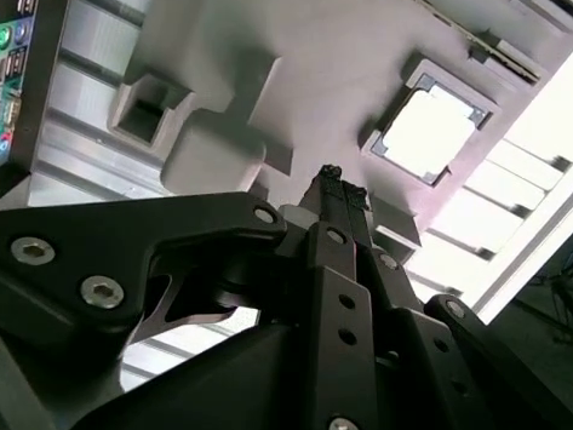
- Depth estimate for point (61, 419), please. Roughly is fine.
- Roughly 6 cm.
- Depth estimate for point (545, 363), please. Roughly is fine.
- Roughly 149 cm.
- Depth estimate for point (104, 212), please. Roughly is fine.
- Roughly 9 cm.
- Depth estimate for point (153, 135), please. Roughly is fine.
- Roughly 28 cm.
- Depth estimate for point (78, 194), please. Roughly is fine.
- Roughly 34 cm.
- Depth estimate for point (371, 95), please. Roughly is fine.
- Roughly 29 cm.
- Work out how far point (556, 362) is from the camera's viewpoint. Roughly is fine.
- Roughly 149 cm.
